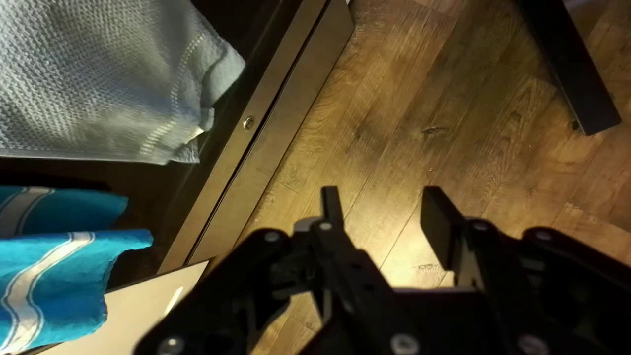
- Is the striped teal towel seen at x=64, y=291 more in the foreground than the point at x=605, y=54?
= Yes
- Please estimate how far the striped teal towel seen at x=64, y=291 lies from the dark oven door seen at x=160, y=204. Use millimetres.
= 210
- Which of the point at x=455, y=39 and the dark oven door seen at x=160, y=204 is at the front, depth-wise?
= dark oven door seen at x=160, y=204
- What's the depth to the point at x=370, y=213? Use millimetres.
= 976
